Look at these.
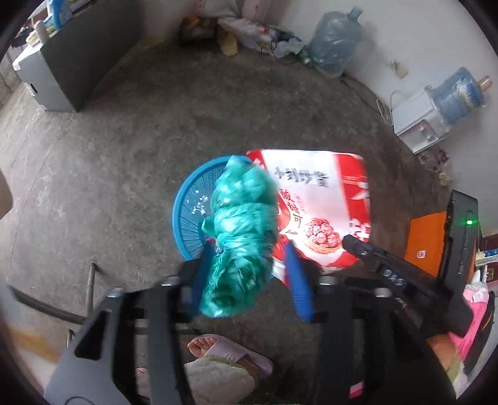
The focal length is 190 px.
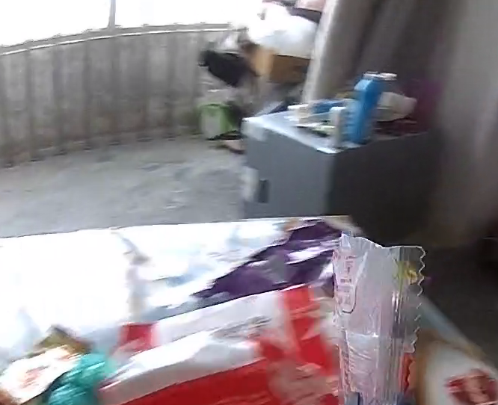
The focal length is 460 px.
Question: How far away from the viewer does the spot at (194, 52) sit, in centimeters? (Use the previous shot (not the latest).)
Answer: about 68.7 centimeters

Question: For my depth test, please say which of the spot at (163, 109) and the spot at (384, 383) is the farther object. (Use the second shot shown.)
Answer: the spot at (163, 109)

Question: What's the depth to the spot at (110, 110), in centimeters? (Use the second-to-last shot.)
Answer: about 54.0 centimeters

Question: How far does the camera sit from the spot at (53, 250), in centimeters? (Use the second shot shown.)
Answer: about 57.7 centimeters

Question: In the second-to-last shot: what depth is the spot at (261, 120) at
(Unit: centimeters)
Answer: about 66.9 centimeters

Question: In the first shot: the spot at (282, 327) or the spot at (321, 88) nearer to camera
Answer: the spot at (282, 327)

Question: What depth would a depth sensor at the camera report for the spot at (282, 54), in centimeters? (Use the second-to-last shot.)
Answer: about 75.4 centimeters

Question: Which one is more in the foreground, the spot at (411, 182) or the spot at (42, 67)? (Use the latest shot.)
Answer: the spot at (411, 182)

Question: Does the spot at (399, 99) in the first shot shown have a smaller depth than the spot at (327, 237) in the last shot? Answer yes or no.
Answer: no

